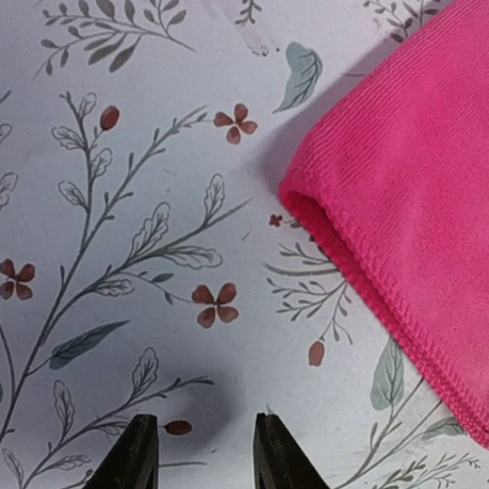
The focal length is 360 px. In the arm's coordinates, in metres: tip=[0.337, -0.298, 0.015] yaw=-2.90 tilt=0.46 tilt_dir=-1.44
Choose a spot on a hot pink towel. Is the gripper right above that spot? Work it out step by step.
Hot pink towel: at (418, 184)
Spot straight below the gripper: (204, 412)
Offset right in the image: about 0.068 m
Offset up in the image: about 0.072 m
Image right, in the arm's axes = (cos(yaw), sin(yaw)) = (cos(-2.90), sin(-2.90)) = (-0.971, -0.239)
Image up, in the arm's axes = (-sin(yaw), cos(yaw)) = (0.239, -0.971)
Move = offset right * image right + offset up * image up = 0.068 * (-0.971, -0.239) + 0.072 * (0.239, -0.971) = (-0.049, -0.086) m
Target = tip + move = (0.337, -0.298) + (-0.049, -0.086) = (0.288, -0.384) m
Distance to move = sqrt((-0.049)^2 + (-0.086)^2) = 0.099 m
Lined up (within 0.02 m)? 0.099 >= 0.02, so no
